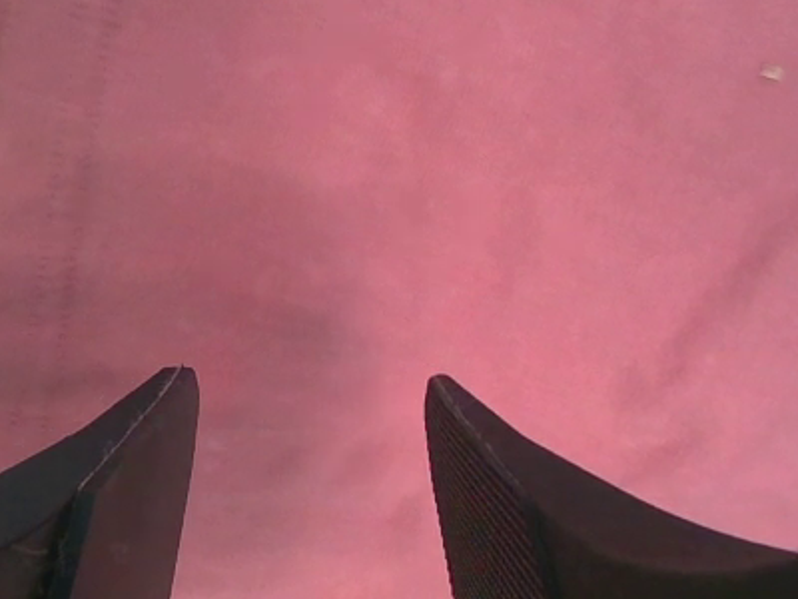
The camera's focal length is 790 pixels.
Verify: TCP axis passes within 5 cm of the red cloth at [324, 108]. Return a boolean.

true

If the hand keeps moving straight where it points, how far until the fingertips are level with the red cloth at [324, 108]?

Estimated 2.2 in.

